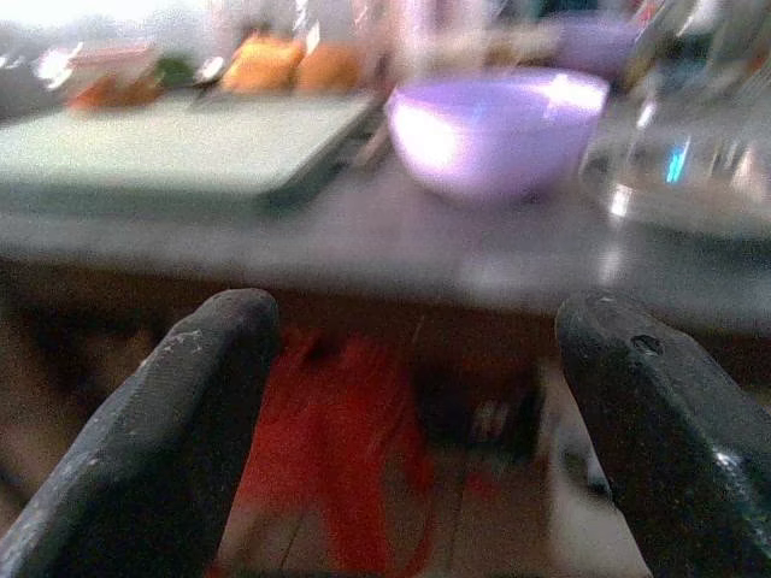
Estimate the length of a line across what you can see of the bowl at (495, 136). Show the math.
Real size ≈ 12.5 cm
Endpoints: (396, 149), (596, 123)
Size in the image = √((596 − 396)² + (149 − 123)²) = 202 px
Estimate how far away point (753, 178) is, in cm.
30.5
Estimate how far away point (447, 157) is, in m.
0.294
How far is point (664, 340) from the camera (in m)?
0.072
